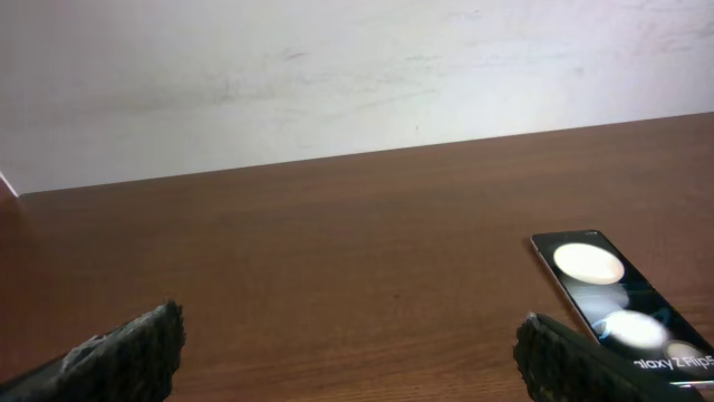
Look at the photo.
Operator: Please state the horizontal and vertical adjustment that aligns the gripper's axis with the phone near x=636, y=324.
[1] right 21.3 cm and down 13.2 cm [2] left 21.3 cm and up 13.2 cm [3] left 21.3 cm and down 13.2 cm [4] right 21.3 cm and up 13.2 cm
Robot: 1
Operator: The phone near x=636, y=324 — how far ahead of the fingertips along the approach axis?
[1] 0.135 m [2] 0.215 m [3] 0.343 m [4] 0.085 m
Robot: 1
